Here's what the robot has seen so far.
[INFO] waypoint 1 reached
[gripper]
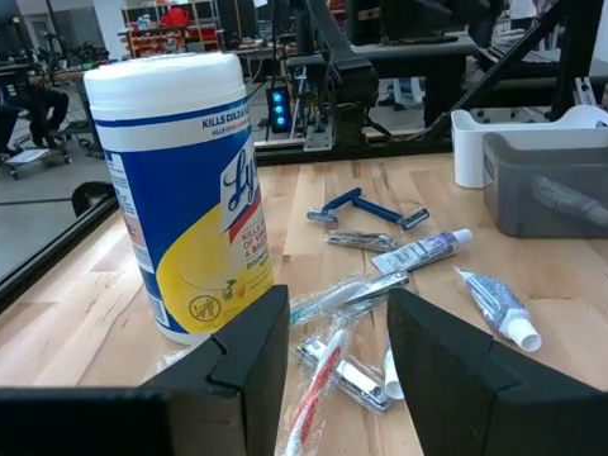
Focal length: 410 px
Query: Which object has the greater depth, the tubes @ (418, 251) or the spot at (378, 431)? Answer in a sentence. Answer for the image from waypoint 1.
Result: Of the pair the tubes @ (418, 251) and the spot at (378, 431), the one farther out is the tubes @ (418, 251).
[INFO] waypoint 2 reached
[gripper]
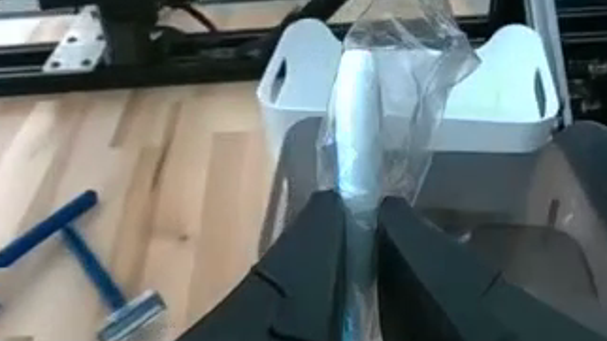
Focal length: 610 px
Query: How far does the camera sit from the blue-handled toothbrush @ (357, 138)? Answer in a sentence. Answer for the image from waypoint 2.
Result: Measured from the camera, the blue-handled toothbrush @ (357, 138) is 0.107 metres away.
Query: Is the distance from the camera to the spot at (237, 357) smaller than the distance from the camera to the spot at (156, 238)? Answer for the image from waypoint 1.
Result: Yes
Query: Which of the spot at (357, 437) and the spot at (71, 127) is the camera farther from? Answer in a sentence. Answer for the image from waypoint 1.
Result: Out of the spot at (357, 437) and the spot at (71, 127), the one further from the camera is the spot at (71, 127).
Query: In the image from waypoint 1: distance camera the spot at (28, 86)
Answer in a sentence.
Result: The camera sees the spot at (28, 86) at a depth of 3.028 metres.
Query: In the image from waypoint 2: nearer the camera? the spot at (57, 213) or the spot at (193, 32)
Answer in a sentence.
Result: Depth-wise, of the spot at (57, 213) and the spot at (193, 32), the nearer is the spot at (57, 213).
